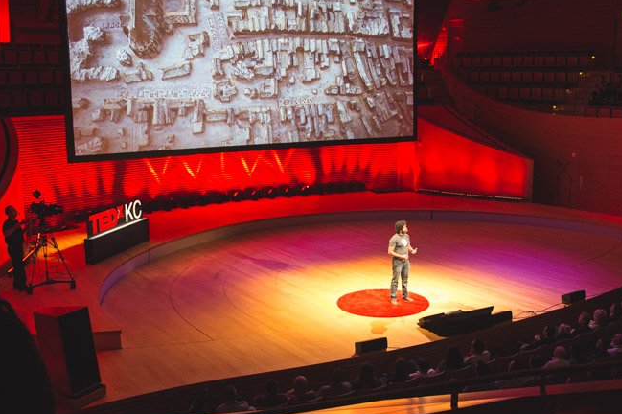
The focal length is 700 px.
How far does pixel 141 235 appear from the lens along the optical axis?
42.8ft

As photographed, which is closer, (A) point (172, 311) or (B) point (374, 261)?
(A) point (172, 311)

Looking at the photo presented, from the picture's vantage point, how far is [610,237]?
1411 cm

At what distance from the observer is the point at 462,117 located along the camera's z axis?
61.4 ft

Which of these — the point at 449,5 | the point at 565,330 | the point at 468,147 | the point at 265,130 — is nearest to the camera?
the point at 565,330

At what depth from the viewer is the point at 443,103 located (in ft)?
64.4

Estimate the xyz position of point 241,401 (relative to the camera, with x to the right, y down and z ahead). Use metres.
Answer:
(-0.67, 1.90, 6.88)

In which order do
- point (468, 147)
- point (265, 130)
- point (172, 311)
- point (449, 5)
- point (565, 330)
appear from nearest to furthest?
1. point (565, 330)
2. point (172, 311)
3. point (265, 130)
4. point (468, 147)
5. point (449, 5)

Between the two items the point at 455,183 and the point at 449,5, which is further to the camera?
the point at 449,5

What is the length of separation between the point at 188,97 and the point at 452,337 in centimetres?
685

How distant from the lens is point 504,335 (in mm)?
9021

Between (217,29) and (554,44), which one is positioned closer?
(217,29)

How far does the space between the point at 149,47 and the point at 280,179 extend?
268 inches

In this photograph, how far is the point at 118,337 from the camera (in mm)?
8655

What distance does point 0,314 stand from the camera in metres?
1.33

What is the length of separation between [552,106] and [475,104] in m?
2.07

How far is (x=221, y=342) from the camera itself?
8917 mm

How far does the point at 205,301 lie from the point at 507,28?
15.1 m

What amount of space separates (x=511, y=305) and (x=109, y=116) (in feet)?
23.8

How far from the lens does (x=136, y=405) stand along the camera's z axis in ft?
23.2

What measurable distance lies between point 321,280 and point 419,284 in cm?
161

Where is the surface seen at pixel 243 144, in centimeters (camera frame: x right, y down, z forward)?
(-128, -120, 1382)

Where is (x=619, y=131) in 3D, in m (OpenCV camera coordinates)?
(7.20, -1.75, 16.10)
